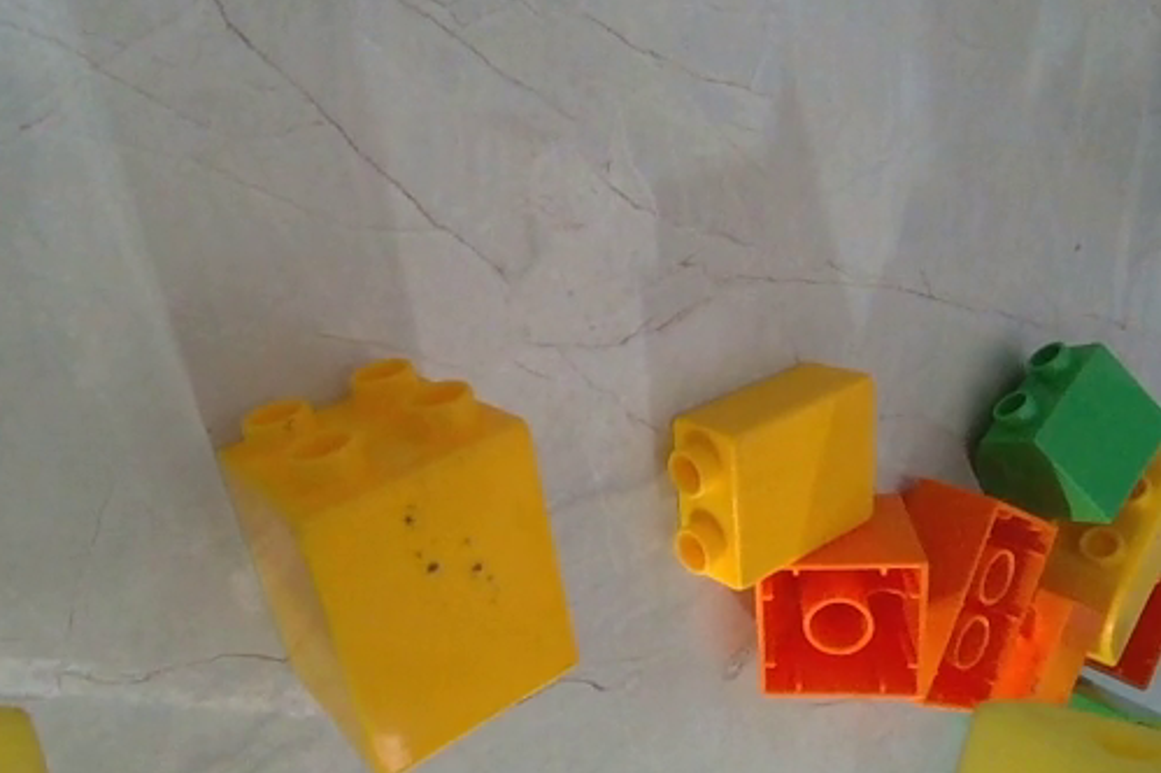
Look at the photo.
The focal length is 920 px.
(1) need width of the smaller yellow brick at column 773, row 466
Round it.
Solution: 4 centimeters
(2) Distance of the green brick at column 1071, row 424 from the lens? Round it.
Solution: 21 centimeters
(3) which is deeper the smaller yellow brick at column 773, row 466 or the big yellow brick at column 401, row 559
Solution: the smaller yellow brick
